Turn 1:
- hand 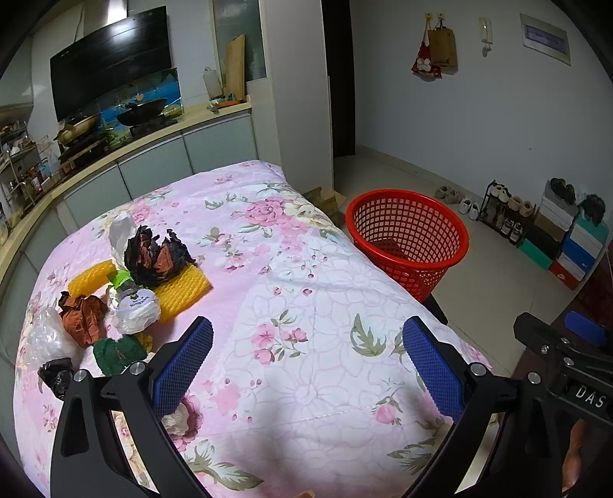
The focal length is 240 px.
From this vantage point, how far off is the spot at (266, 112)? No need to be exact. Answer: About 96 cm.
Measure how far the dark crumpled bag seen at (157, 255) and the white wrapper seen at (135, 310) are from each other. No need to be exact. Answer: About 8 cm.
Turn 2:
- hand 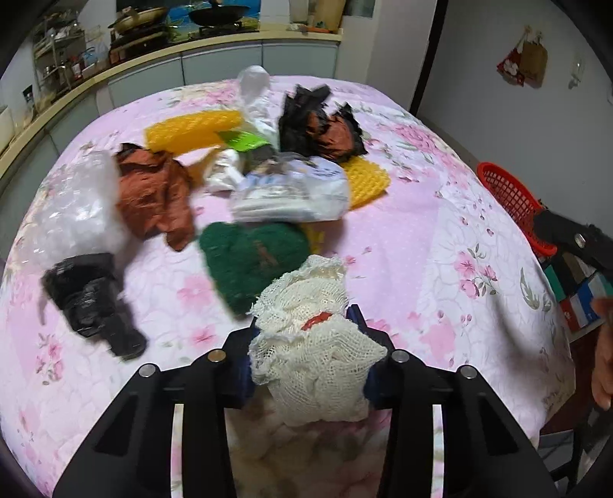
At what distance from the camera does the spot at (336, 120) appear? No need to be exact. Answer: About 17 cm.
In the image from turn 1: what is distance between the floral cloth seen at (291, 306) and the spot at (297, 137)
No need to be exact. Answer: About 102 cm.
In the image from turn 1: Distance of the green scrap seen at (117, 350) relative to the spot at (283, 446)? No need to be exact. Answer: About 18 cm.
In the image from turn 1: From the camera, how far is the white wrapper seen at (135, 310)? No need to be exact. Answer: About 18 cm.
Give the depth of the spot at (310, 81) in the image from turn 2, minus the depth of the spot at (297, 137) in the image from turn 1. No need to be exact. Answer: -66 cm.
